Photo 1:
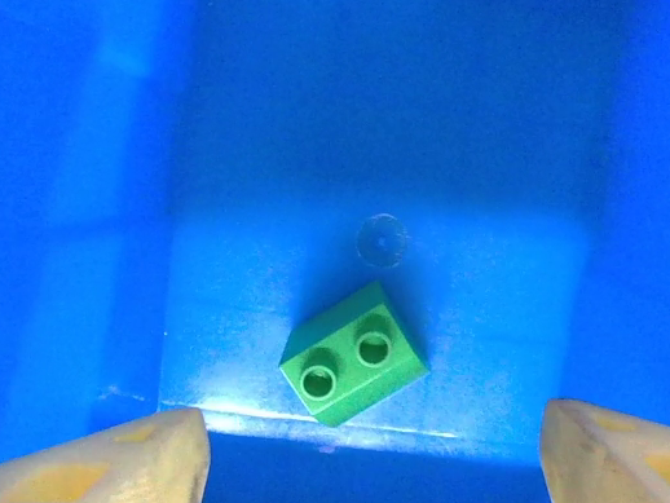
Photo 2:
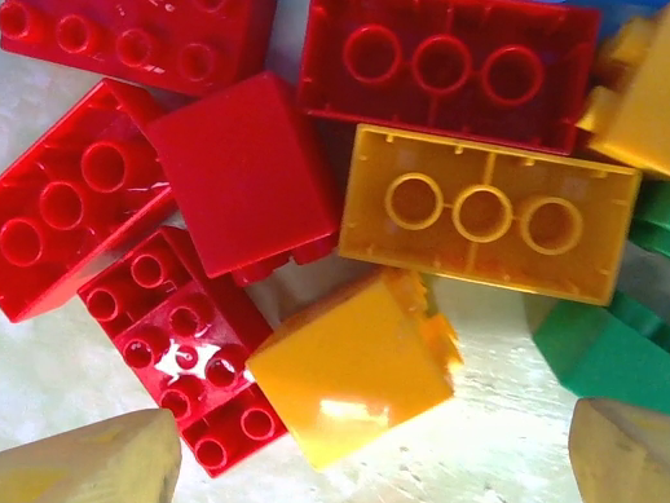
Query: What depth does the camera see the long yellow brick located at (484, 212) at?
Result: Roughly 11.7 cm
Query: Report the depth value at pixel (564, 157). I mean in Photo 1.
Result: Roughly 14.7 cm
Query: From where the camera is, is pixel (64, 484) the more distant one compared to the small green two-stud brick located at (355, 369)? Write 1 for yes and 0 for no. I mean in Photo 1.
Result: 0
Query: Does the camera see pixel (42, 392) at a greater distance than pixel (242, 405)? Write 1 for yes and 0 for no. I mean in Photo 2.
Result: 1
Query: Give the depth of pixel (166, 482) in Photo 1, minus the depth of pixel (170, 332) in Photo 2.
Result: -5.7 cm
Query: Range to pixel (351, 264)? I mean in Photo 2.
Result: Roughly 14.4 cm
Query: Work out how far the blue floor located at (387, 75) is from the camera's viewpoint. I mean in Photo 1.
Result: Roughly 14.5 cm
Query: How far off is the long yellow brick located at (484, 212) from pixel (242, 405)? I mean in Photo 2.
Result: Roughly 8.2 cm
